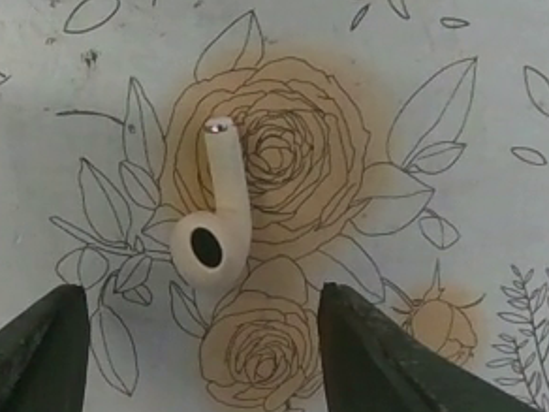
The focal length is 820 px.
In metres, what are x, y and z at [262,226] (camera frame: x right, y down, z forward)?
(-0.003, 0.004, 0.162)

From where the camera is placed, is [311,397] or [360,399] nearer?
[360,399]

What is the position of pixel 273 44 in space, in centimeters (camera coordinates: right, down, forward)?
(-0.1, -3.0, 15.1)

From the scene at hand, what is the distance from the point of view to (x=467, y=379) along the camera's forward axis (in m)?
0.10

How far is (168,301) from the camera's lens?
161mm

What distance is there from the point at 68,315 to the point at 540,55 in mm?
106

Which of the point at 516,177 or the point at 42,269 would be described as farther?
the point at 516,177

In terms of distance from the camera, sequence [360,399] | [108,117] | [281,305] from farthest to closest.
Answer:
1. [281,305]
2. [108,117]
3. [360,399]

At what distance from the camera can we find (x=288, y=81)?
0.15 m

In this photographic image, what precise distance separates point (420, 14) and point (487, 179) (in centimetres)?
3.8

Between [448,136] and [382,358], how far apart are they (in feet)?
0.24

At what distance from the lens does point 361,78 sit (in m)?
0.16

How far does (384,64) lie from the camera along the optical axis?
15.9cm

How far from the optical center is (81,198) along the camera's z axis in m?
0.15

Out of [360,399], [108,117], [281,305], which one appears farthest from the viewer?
[281,305]

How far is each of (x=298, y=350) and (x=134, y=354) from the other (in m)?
0.03

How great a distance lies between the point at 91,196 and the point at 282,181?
0.122 ft

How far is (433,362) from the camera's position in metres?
0.11

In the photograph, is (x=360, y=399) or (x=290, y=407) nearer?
(x=360, y=399)

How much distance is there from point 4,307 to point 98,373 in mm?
23

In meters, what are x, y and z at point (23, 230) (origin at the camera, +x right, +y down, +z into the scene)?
(-0.047, 0.005, 0.148)

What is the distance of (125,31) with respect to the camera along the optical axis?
143 mm

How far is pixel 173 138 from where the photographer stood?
0.497 feet
